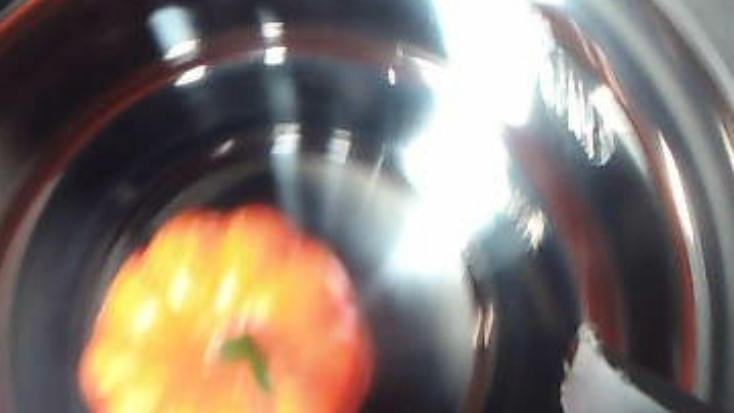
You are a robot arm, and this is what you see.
**Question:** Q: in the end effector's frame, how should the end effector translate to align with the orange pumpkin at x=223, y=375? Measure in cm. A rough figure will do. Answer in a sentence.
**Answer:** You point straight at the orange pumpkin at x=223, y=375 after moving 1cm left and 6cm down.

**Question:** Tell me whether the jaws would still fall short of the orange pumpkin at x=223, y=375 once pushed 10cm along their axis. Reply YES or NO.
**Answer:** NO.

